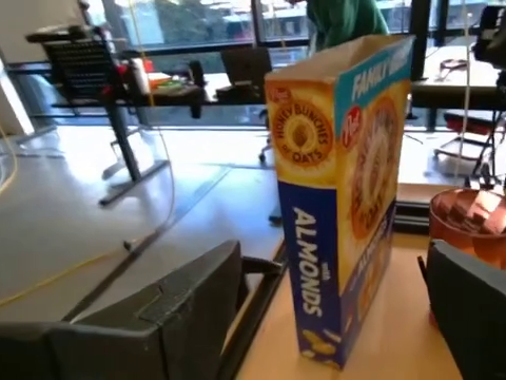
1. The box at pixel (336, 201): how far in front of the fingers, along the direction the hand points, in centimetres?
14.2 centimetres
2. does the tool need to go right to center on the box at pixel (336, 201)
Yes
